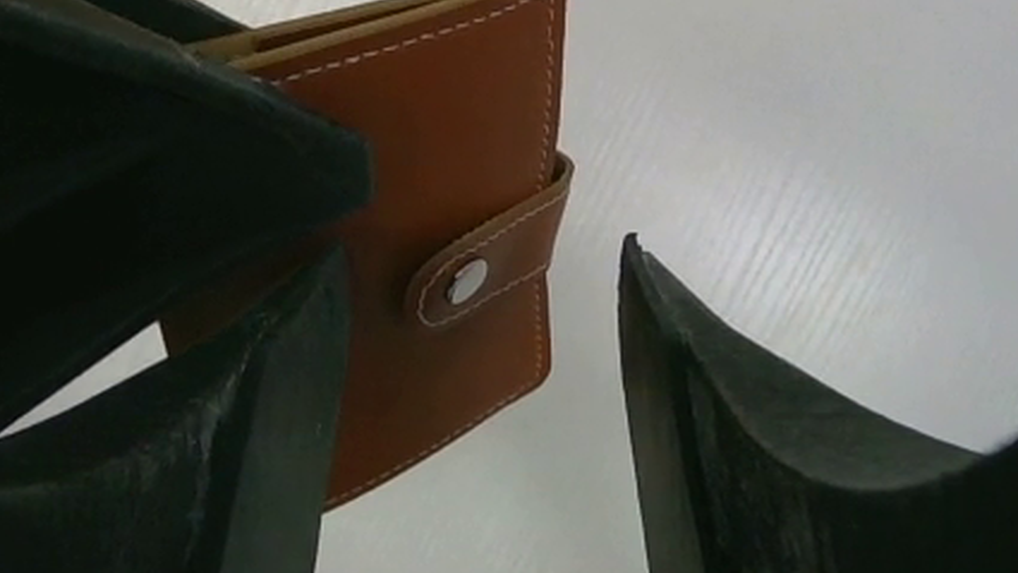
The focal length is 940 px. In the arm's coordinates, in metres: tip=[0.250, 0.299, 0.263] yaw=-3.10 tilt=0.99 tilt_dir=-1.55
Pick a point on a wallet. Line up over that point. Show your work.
Wallet: pixel (441, 75)
Going straight down, the gripper lands at: (482, 274)
Gap right in the image ≈ -0.006 m
Gap up in the image ≈ 0.030 m
Image right, in the arm's axes = (cos(yaw), sin(yaw)) = (cos(-3.10), sin(-3.10)) = (-0.999, -0.042)
Image up, in the arm's axes = (-sin(yaw), cos(yaw)) = (0.042, -0.999)
Move = gap right * image right + gap up * image up = -0.006 * (-0.999, -0.042) + 0.030 * (0.042, -0.999) = (0.007, -0.030) m
Target = tip + move = (0.250, 0.299) + (0.007, -0.030) = (0.257, 0.269) m
Length of the move = sqrt(0.007^2 + (-0.030)^2) = 0.031 m
Lined up already (within 0.02 m)? 0.031 >= 0.02, so no
